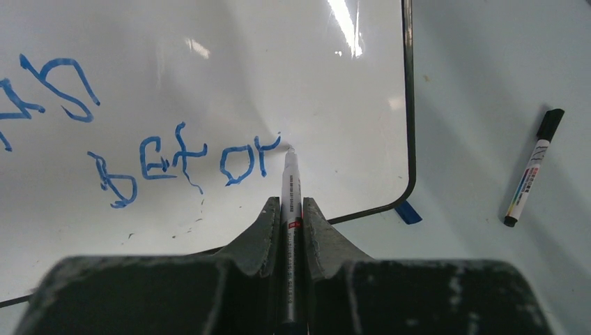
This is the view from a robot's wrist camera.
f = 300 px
> Depth reading at point (27,32)?
16.1 cm from the camera.
> Please determine whether point (272,191) is closer to the camera than point (99,132).
No.
> Tell me the distance from the viewpoint to point (202,252).
Maybe 25.7 cm.
